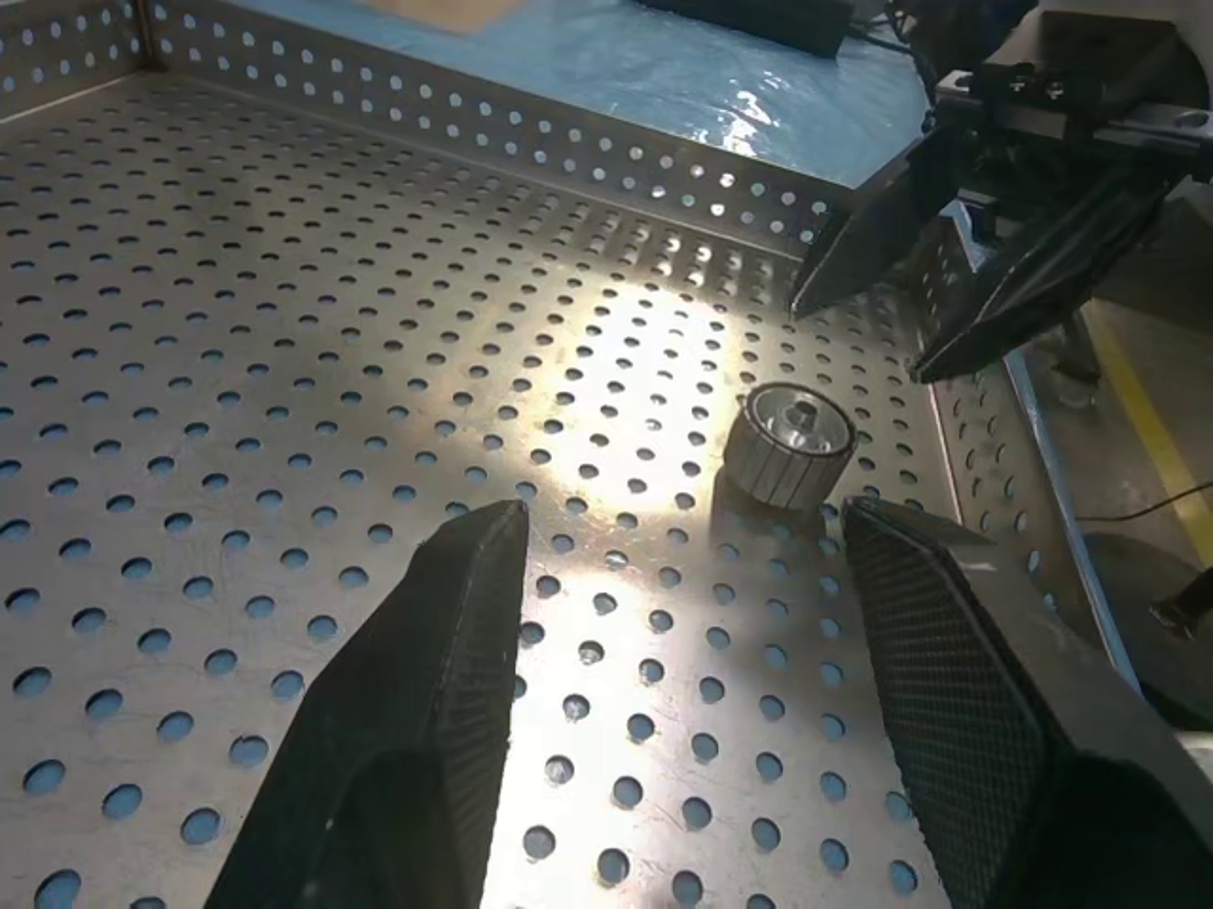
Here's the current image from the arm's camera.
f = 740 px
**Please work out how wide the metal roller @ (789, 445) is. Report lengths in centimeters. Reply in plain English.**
The metal roller @ (789, 445) measures 3.5 cm across.

